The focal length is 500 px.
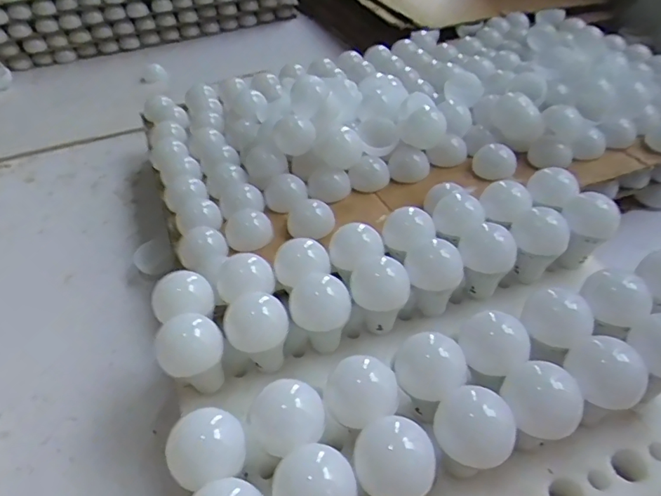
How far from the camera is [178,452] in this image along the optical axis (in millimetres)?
421

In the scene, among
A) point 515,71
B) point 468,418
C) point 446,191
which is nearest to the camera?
point 468,418

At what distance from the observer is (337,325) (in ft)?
1.760

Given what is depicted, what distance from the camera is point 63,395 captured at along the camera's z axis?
64.8 cm

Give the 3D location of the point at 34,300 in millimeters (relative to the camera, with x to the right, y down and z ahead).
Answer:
(-469, 83, 791)

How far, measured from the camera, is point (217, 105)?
98.8 cm

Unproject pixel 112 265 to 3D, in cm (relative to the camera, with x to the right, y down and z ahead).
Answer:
(-36.4, 3.0, 83.2)

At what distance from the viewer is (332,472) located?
1.283 ft

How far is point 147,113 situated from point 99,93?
57.8cm

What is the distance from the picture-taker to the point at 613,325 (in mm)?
509

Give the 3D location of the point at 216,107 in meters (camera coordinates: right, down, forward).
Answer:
(-0.223, -0.274, 0.974)

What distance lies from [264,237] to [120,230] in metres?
0.356

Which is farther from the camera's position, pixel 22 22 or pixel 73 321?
pixel 22 22

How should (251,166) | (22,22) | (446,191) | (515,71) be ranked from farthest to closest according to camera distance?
(22,22)
(515,71)
(251,166)
(446,191)

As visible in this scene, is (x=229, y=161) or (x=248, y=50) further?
(x=248, y=50)

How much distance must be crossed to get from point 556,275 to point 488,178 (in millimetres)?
205

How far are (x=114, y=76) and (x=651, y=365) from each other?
155.9 centimetres

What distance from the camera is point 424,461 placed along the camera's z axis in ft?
1.308

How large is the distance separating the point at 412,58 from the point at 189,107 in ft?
1.559

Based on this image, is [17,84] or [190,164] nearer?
[190,164]

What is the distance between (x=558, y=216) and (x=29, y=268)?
833 mm

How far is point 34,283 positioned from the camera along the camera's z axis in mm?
823

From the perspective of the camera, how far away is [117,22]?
152.6 cm
